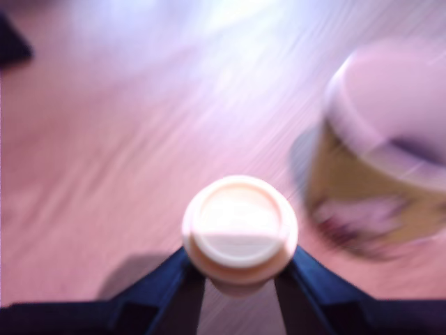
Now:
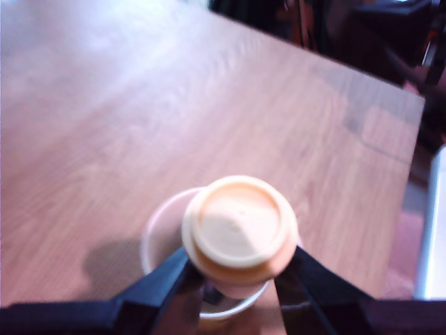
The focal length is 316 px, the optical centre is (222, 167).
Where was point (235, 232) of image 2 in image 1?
moved
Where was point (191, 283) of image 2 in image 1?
on the gripper
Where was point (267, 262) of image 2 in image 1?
moved
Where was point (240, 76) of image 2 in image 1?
[389, 12]
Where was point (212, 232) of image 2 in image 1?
moved
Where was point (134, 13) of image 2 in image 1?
out of view
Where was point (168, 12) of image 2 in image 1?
out of view
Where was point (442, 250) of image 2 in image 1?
out of view
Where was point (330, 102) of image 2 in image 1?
out of view
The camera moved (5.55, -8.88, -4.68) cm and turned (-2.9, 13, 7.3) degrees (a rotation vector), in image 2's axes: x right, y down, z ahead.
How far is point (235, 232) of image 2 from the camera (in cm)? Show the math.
In image 1: it moved, so can't triangulate
Estimated depth ≈ 8.9 cm
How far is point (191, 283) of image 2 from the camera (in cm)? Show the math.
In image 1: it moves with the camera, so can't triangulate
Estimated depth ≈ 10.3 cm
